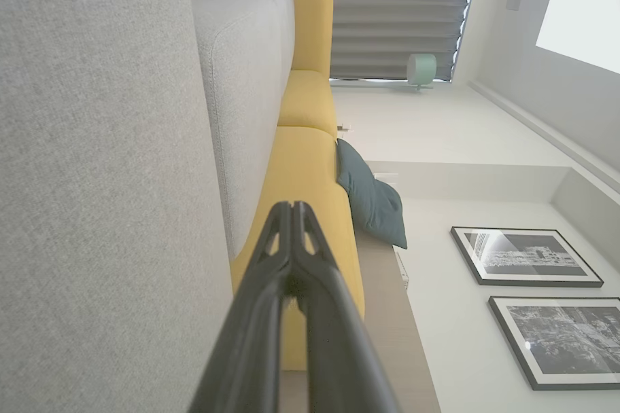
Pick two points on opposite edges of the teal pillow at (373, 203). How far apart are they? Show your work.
True span ≈ 46.7 cm
Edges: (352, 147), (389, 245)
Span in the image = √((389 - 352)² + (245 - 147)²) = 105 px
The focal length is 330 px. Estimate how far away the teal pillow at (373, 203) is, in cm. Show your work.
Distance = focal length × true span / span in the image = 330 × 46.7 / 105 = 146.8 cm
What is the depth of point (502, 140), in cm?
236.5
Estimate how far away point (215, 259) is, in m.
0.435
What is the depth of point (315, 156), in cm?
145.9
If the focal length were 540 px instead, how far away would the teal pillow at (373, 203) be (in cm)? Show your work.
Distance = focal length × true span / span in the image = 540 × 46.7 / 105 = 240.2 cm
